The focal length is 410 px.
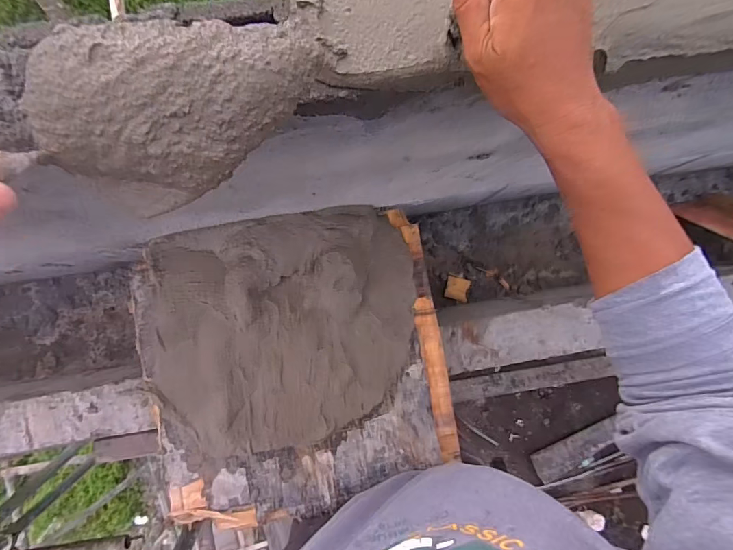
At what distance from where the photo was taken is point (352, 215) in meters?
0.731

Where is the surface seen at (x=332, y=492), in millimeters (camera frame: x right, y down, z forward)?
(-56, 358, 683)

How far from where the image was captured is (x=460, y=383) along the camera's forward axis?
1403 mm

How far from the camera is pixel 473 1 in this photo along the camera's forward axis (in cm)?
26.3

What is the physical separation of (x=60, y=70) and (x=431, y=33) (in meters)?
0.256

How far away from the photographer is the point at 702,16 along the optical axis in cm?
34.4

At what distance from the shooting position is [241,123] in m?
0.263

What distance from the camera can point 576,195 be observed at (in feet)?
0.948

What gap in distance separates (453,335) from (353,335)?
7.09 inches

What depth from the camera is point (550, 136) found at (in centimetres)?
27.9

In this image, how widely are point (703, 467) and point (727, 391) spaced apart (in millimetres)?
55

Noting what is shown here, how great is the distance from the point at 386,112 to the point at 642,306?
26.3 cm

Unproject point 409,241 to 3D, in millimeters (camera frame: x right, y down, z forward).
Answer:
(77, -61, 749)

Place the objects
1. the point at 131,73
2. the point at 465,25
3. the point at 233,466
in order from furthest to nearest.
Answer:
the point at 233,466, the point at 465,25, the point at 131,73

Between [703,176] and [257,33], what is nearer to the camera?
[257,33]

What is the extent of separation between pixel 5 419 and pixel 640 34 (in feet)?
3.228

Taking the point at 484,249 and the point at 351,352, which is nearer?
the point at 351,352

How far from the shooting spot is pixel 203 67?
0.802 ft

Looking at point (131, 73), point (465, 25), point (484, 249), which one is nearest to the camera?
point (131, 73)

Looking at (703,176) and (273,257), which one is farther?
(703,176)

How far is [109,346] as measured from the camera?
0.976m

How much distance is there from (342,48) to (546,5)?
14.8 centimetres

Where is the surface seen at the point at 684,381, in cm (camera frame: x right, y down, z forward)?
(21.9, 7.3, 28.5)
